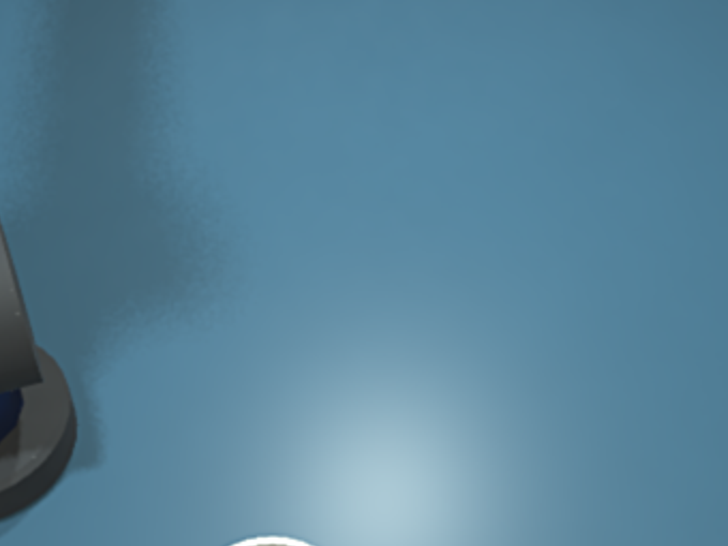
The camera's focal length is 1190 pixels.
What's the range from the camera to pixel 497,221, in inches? Pixel 497,221 sits about 34.6 in away.
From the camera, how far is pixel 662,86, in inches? Its depth is about 38.8 in.
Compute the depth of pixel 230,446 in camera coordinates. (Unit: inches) About 29.1 in.
